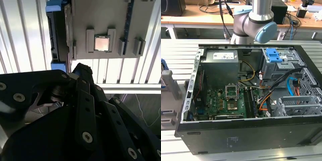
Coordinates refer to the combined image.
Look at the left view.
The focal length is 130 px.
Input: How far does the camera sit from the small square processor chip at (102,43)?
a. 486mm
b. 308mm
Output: b. 308mm
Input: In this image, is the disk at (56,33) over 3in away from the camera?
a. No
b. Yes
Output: b. Yes
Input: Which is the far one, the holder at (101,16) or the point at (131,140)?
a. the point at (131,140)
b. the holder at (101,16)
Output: b. the holder at (101,16)
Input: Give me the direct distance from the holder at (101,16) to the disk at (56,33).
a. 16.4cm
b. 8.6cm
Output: a. 16.4cm
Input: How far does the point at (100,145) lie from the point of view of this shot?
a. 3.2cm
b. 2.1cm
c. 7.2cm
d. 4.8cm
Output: c. 7.2cm
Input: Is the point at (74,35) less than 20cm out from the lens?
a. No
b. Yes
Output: a. No
